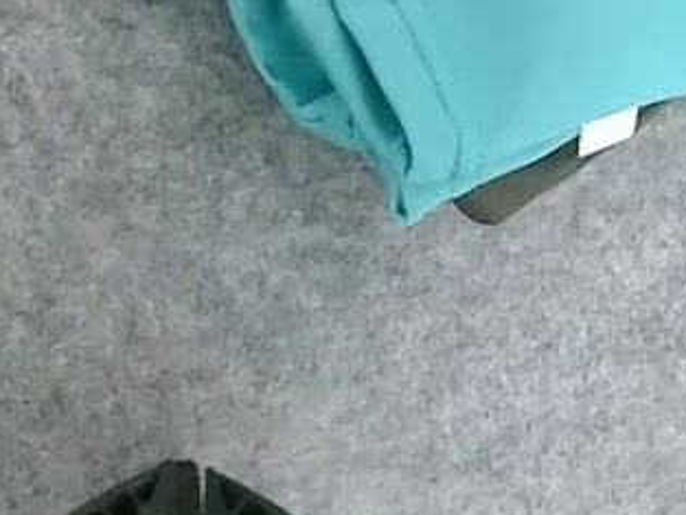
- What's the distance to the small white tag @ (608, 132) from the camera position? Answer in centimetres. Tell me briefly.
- 22.3 cm, roughly.
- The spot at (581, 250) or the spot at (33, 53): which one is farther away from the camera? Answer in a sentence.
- It would be the spot at (581, 250).
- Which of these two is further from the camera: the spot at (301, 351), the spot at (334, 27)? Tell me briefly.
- Farther: the spot at (301, 351)
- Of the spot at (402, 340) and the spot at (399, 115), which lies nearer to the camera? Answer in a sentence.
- It looks like the spot at (399, 115) is nearer.
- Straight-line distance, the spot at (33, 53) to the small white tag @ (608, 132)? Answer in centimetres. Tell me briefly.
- Close to 13.0 cm.
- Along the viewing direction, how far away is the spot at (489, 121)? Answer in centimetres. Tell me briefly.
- 19.9 cm or so.
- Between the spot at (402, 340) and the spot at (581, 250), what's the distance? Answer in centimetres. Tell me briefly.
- 5.3 cm
